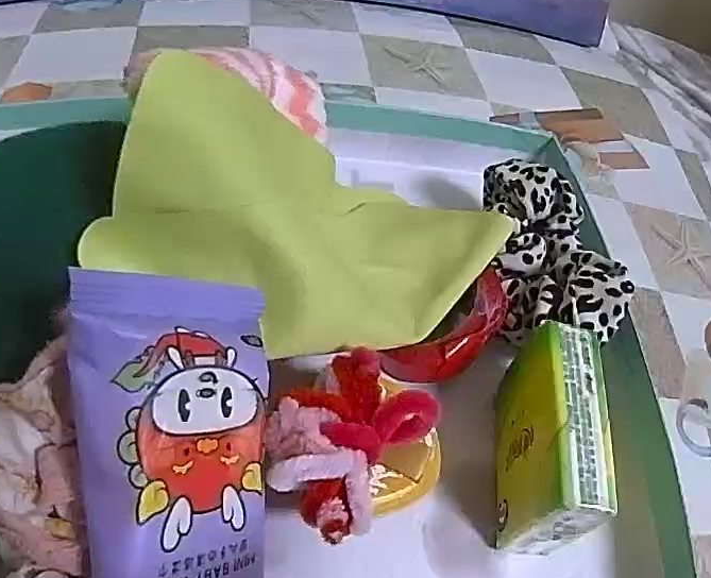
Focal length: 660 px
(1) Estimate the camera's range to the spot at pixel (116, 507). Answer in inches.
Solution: 5.2 in
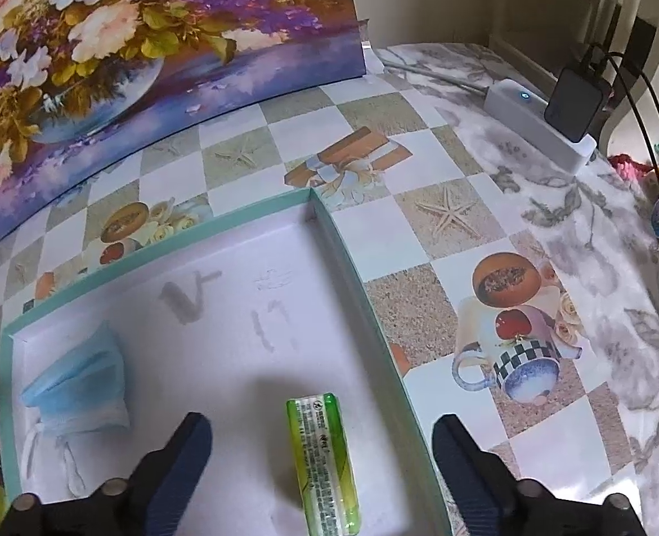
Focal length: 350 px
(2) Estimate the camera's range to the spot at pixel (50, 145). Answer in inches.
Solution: 10.6 in
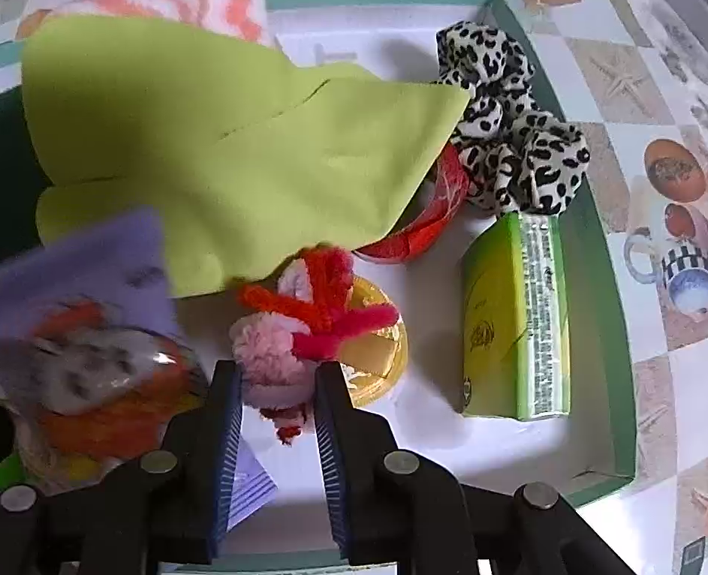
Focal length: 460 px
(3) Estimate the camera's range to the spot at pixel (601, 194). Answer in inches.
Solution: 8.0 in
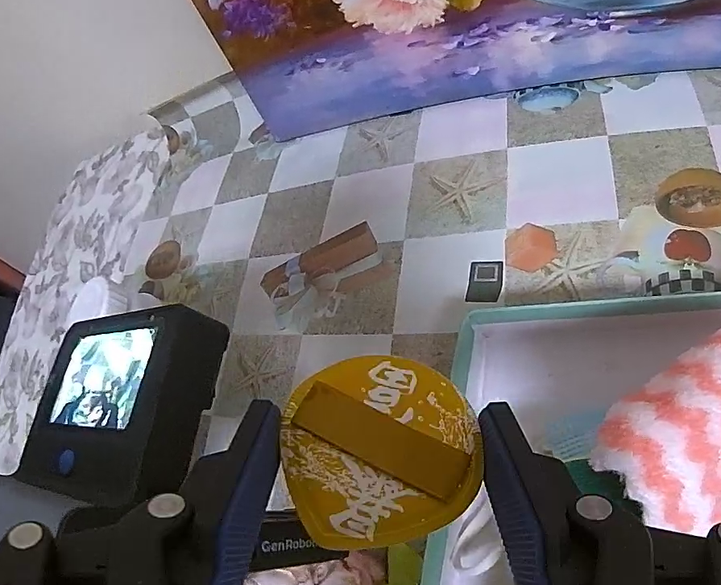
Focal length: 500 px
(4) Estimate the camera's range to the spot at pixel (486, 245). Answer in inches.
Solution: 11.0 in
